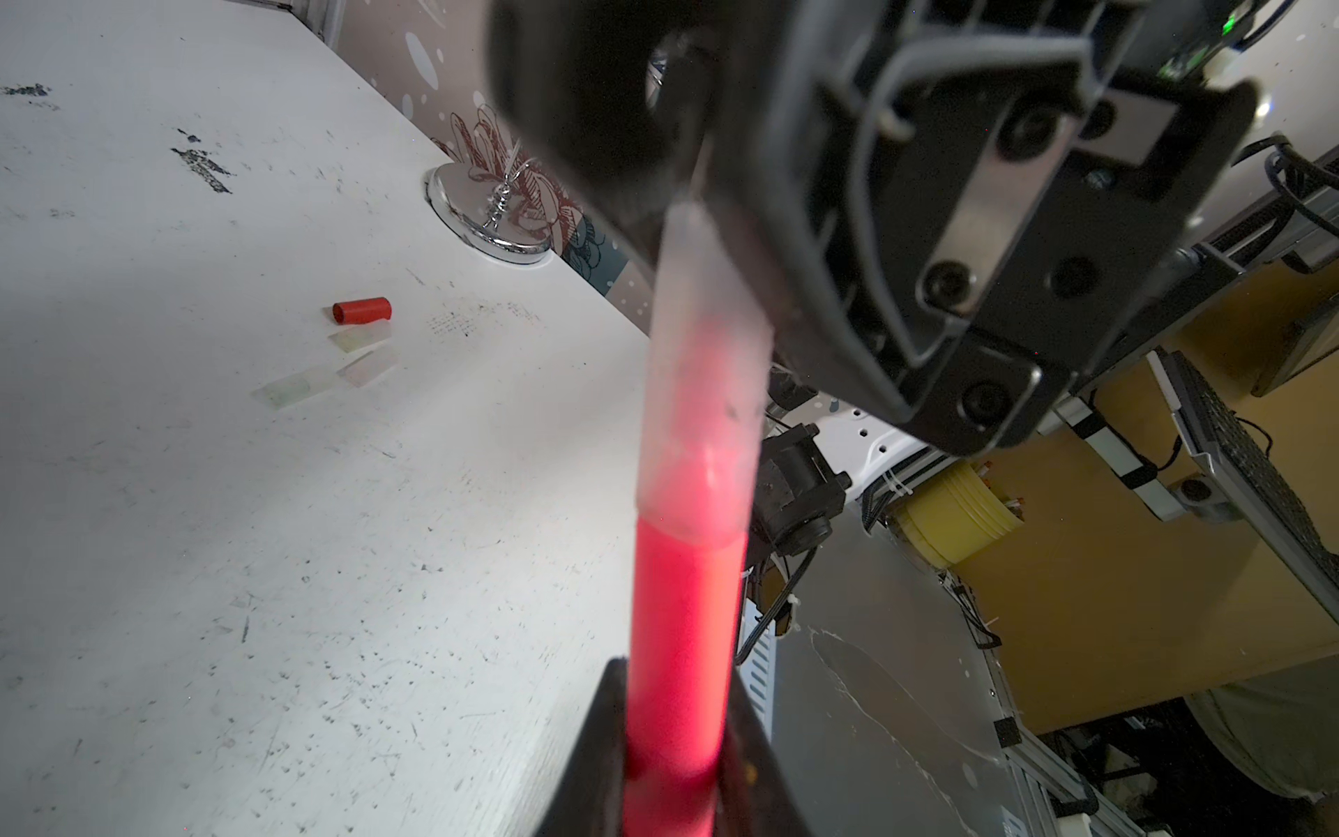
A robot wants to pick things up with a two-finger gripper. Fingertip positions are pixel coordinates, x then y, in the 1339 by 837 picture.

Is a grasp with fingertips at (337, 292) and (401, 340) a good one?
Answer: Yes

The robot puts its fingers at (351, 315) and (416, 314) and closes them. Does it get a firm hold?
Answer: No

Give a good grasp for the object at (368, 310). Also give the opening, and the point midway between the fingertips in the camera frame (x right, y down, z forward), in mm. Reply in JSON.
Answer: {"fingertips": [[312, 320], [405, 314]], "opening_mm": 70, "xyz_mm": [-243, -68, 377]}

